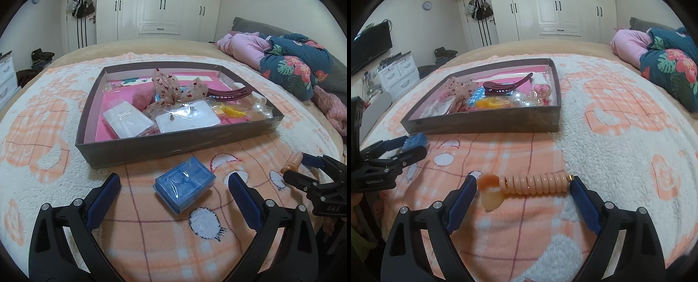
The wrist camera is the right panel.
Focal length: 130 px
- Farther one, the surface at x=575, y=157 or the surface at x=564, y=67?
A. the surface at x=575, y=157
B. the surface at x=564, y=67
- B. the surface at x=564, y=67
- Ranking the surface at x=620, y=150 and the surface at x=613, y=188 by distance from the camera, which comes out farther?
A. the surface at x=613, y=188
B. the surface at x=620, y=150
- B. the surface at x=620, y=150
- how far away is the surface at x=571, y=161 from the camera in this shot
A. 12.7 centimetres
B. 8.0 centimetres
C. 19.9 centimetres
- A. 12.7 centimetres
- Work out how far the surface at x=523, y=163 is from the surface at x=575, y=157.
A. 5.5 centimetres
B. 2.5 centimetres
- A. 5.5 centimetres
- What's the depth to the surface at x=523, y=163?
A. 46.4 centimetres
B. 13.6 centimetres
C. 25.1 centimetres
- B. 13.6 centimetres
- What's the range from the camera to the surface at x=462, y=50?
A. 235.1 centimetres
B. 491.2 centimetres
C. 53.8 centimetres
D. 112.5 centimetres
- A. 235.1 centimetres
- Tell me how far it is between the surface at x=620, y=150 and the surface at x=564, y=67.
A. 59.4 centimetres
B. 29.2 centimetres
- B. 29.2 centimetres
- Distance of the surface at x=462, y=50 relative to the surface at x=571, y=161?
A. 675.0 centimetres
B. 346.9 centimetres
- B. 346.9 centimetres
